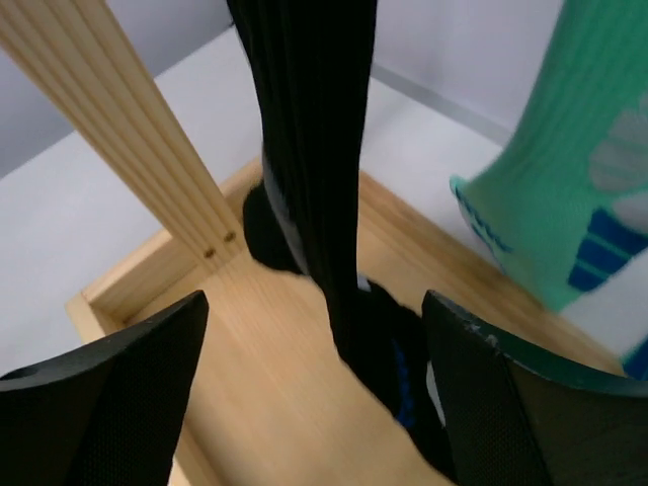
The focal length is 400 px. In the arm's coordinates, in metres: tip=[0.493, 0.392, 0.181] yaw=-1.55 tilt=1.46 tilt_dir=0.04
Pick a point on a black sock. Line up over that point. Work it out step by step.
Black sock: at (309, 133)
Spot straight below the gripper: (314, 300)
Error right in the picture ≈ 0.012 m
Error up in the picture ≈ -0.004 m
Picture right, in the arm's axes = (cos(yaw), sin(yaw)) = (cos(-1.55), sin(-1.55)) = (0.021, -1.000)
Picture up, in the arm's axes = (-sin(yaw), cos(yaw)) = (1.000, 0.021)
Move = error right · picture right + error up · picture up = 0.012 · (0.021, -1.000) + (-0.004) · (1.000, 0.021) = (-0.004, -0.012) m
New position = tip + move = (0.493, 0.392) + (-0.004, -0.012) = (0.489, 0.380) m
Length of the move = √((-0.004)² + (-0.012)²) = 0.013 m
Lined up to begin with (within 0.02 m)? 0.013 < 0.02, so yes
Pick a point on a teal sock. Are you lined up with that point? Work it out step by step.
Teal sock: at (552, 213)
Spot straight below the gripper: (314, 300)
Error right in the picture ≈ 0.101 m
Error up in the picture ≈ 0.040 m
Picture right, in the arm's axes = (cos(yaw), sin(yaw)) = (cos(-1.55), sin(-1.55)) = (0.021, -1.000)
Picture up, in the arm's axes = (-sin(yaw), cos(yaw)) = (1.000, 0.021)
Move = error right · picture right + error up · picture up = 0.101 · (0.021, -1.000) + 0.040 · (1.000, 0.021) = (0.042, -0.100) m
New position = tip + move = (0.493, 0.392) + (0.042, -0.100) = (0.535, 0.292) m
Length of the move = √(0.042² + (-0.100)²) = 0.108 m
Lined up (within 0.02 m)? 0.108 ≥ 0.02, so no
